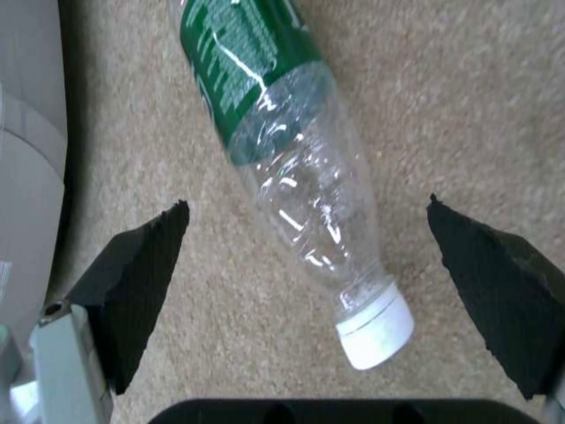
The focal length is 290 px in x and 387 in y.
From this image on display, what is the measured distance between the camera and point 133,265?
0.084m

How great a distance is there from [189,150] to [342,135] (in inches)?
5.55

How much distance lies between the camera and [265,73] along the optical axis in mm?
122

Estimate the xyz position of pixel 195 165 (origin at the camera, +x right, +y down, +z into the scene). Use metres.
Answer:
(-0.068, -0.028, 0.223)

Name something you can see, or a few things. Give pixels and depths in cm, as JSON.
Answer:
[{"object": "bottle", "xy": [283, 147], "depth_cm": 12.5}]

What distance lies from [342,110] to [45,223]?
0.294 meters

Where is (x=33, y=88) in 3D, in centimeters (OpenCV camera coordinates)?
(-21.1, -7.9, 24.2)

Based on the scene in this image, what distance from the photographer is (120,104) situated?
0.268 m

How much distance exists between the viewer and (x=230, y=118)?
132mm

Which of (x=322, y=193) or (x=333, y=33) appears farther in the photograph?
(x=333, y=33)

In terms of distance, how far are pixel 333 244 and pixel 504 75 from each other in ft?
0.298

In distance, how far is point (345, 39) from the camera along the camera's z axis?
160 mm

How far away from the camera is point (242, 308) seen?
8.12 inches

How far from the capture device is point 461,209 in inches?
5.24

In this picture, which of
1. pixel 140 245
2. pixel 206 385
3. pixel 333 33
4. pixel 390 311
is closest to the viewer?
pixel 140 245

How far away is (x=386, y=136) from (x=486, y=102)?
0.141 feet

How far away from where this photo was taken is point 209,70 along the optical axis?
0.135m

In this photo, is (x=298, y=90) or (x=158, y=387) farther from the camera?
(x=158, y=387)
